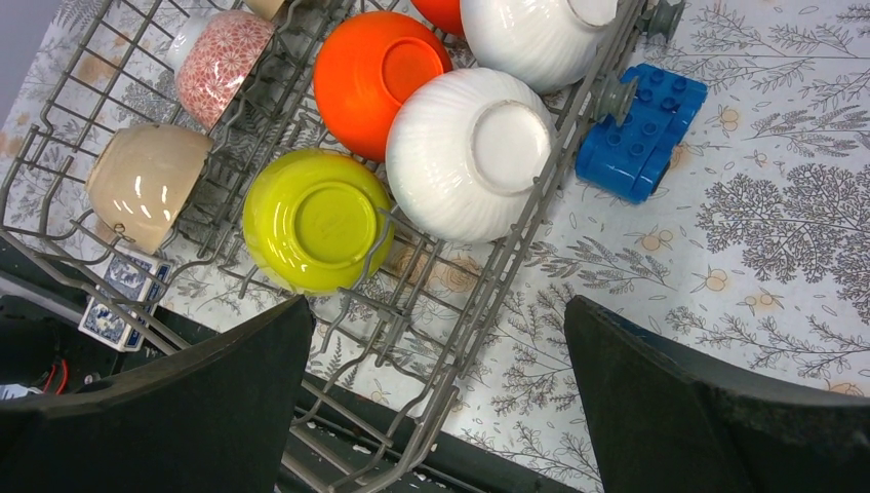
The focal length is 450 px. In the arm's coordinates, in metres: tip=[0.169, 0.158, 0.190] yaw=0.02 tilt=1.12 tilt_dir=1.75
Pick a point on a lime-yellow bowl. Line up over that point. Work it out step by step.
Lime-yellow bowl: pixel (312, 220)
Where the gripper would land: (518, 331)
Error right in the picture ≈ -0.118 m
Error up in the picture ≈ 0.069 m
Picture right, in the arm's axes = (cos(yaw), sin(yaw)) = (cos(0.02), sin(0.02)) = (1.000, 0.020)
Picture up, in the arm's axes = (-sin(yaw), cos(yaw)) = (-0.020, 1.000)
Move = error right * picture right + error up * picture up = -0.118 * (1.000, 0.020) + 0.069 * (-0.020, 1.000) = (-0.119, 0.067) m
Goal = tip + move = (0.169, 0.158) + (-0.119, 0.067) = (0.050, 0.225) m
Length of the move = sqrt((-0.119)^2 + 0.067^2) = 0.137 m
Lined up to begin with (within 0.02 m)? 0.137 >= 0.02, so no
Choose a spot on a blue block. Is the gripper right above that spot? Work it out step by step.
Blue block: pixel (624, 156)
Where the gripper would land: (518, 331)
Error right in the picture ≈ 0.079 m
Error up in the picture ≈ 0.110 m
Picture right, in the arm's axes = (cos(yaw), sin(yaw)) = (cos(0.02), sin(0.02)) = (1.000, 0.020)
Picture up, in the arm's axes = (-sin(yaw), cos(yaw)) = (-0.020, 1.000)
Move = error right * picture right + error up * picture up = 0.079 * (1.000, 0.020) + 0.110 * (-0.020, 1.000) = (0.077, 0.112) m
Goal = tip + move = (0.169, 0.158) + (0.077, 0.112) = (0.246, 0.270) m
Length of the move = sqrt(0.077^2 + 0.112^2) = 0.136 m
Lined up (within 0.02 m)? 0.136 >= 0.02, so no
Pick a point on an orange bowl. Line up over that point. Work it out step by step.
Orange bowl: pixel (382, 55)
Where the gripper would land: (518, 331)
Error right in the picture ≈ -0.067 m
Error up in the picture ≈ 0.174 m
Picture right, in the arm's axes = (cos(yaw), sin(yaw)) = (cos(0.02), sin(0.02)) = (1.000, 0.020)
Picture up, in the arm's axes = (-sin(yaw), cos(yaw)) = (-0.020, 1.000)
Move = error right * picture right + error up * picture up = -0.067 * (1.000, 0.020) + 0.174 * (-0.020, 1.000) = (-0.070, 0.173) m
Goal = tip + move = (0.169, 0.158) + (-0.070, 0.173) = (0.099, 0.331) m
Length of the move = sqrt((-0.070)^2 + 0.173^2) = 0.187 m
Lined up to begin with (within 0.02 m)? 0.187 >= 0.02, so no
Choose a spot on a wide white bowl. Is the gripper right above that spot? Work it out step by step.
Wide white bowl: pixel (472, 134)
Where the gripper would land: (518, 331)
Error right in the picture ≈ -0.005 m
Error up in the picture ≈ 0.103 m
Picture right, in the arm's axes = (cos(yaw), sin(yaw)) = (cos(0.02), sin(0.02)) = (1.000, 0.020)
Picture up, in the arm's axes = (-sin(yaw), cos(yaw)) = (-0.020, 1.000)
Move = error right * picture right + error up * picture up = -0.005 * (1.000, 0.020) + 0.103 * (-0.020, 1.000) = (-0.007, 0.103) m
Goal = tip + move = (0.169, 0.158) + (-0.007, 0.103) = (0.162, 0.261) m
Length of the move = sqrt((-0.007)^2 + 0.103^2) = 0.103 m
Lined up (within 0.02 m)? 0.103 >= 0.02, so no
